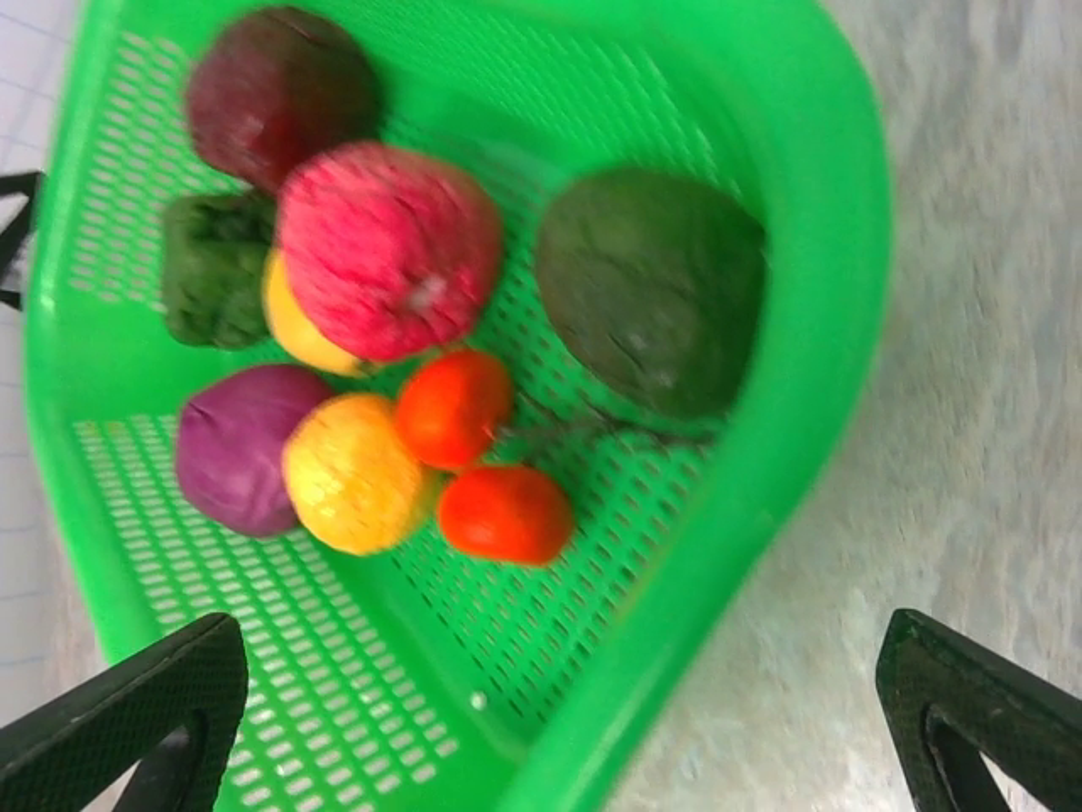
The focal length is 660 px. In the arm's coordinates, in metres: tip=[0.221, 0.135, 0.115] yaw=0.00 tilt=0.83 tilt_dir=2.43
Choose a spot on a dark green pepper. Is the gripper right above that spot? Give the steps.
Dark green pepper: at (220, 235)
Where the gripper would land: (627, 623)
Gap right in the image ~ -0.239 m
Gap up in the image ~ 0.122 m
Image right, in the arm's axes = (cos(yaw), sin(yaw)) = (cos(0.00), sin(0.00)) = (1.000, 0.000)
Image up, in the arm's axes = (-sin(yaw), cos(yaw)) = (0.000, 1.000)
Move = gap right * image right + gap up * image up = -0.239 * (1.000, 0.000) + 0.122 * (0.000, 1.000) = (-0.239, 0.122) m
Target = tip + move = (0.221, 0.135) + (-0.239, 0.122) = (-0.018, 0.257) m
Distance to move = sqrt((-0.239)**2 + 0.122**2) = 0.268 m
Lined up (within 0.02 m)? 0.268 >= 0.02, so no
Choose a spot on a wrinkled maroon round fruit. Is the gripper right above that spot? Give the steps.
Wrinkled maroon round fruit: at (283, 88)
Where the gripper would land: (627, 623)
Gap right in the image ~ -0.180 m
Gap up in the image ~ 0.168 m
Image right, in the arm's axes = (cos(yaw), sin(yaw)) = (cos(0.00), sin(0.00)) = (1.000, 0.000)
Image up, in the arm's axes = (-sin(yaw), cos(yaw)) = (0.000, 1.000)
Move = gap right * image right + gap up * image up = -0.180 * (1.000, 0.000) + 0.168 * (0.000, 1.000) = (-0.180, 0.168) m
Target = tip + move = (0.221, 0.135) + (-0.180, 0.168) = (0.041, 0.303) m
Distance to move = sqrt((-0.180)**2 + 0.168**2) = 0.246 m
Lined up (within 0.02 m)? 0.246 >= 0.02, so no
